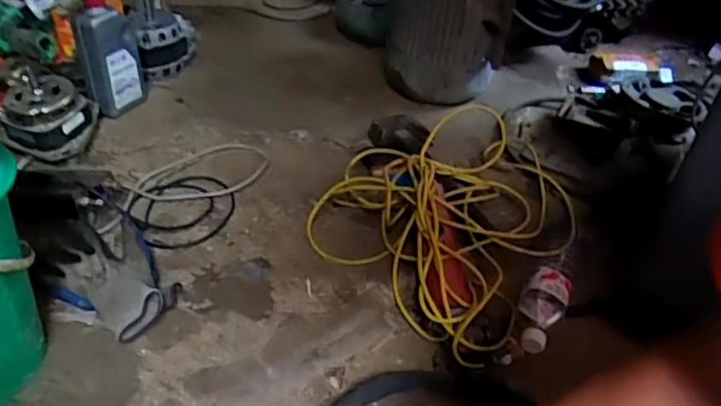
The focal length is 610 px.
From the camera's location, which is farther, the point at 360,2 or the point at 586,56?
the point at 586,56

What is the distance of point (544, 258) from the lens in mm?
861

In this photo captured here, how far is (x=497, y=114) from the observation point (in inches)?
37.94

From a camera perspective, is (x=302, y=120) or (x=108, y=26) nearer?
(x=108, y=26)

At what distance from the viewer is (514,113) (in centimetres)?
98.8

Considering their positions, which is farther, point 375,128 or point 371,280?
point 375,128

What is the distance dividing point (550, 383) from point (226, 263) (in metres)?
0.450

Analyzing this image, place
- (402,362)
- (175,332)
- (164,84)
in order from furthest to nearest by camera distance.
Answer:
(164,84) > (402,362) > (175,332)

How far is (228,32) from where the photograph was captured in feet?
2.993

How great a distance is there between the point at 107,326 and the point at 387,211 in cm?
39.3

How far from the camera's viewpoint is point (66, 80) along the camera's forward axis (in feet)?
2.714

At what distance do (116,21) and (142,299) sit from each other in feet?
1.185

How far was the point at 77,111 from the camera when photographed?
0.844 m

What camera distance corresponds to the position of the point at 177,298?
77.9 cm

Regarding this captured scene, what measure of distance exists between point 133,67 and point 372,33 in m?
0.347

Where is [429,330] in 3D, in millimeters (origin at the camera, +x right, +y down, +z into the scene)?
(94, 174, 836)

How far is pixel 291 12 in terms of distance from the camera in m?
0.888

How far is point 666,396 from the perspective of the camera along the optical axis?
0.433m

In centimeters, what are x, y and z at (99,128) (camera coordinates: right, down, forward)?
(-38.4, -11.0, 90.1)

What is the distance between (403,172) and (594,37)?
1.263ft

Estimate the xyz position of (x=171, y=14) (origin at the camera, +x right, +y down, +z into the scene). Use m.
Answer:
(-0.265, -0.264, 0.861)

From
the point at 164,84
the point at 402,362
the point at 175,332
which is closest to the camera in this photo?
the point at 175,332

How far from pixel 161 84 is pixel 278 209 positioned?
0.259m
